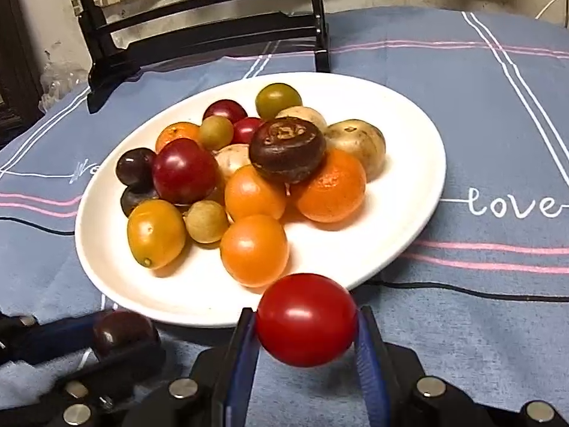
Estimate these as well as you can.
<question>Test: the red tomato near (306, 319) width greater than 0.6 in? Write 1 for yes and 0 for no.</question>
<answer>1</answer>
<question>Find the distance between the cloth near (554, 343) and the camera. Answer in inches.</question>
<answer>5.8 in</answer>
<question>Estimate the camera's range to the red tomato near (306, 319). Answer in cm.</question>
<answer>10.5 cm</answer>
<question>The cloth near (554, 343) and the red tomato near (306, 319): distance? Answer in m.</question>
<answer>0.133 m</answer>
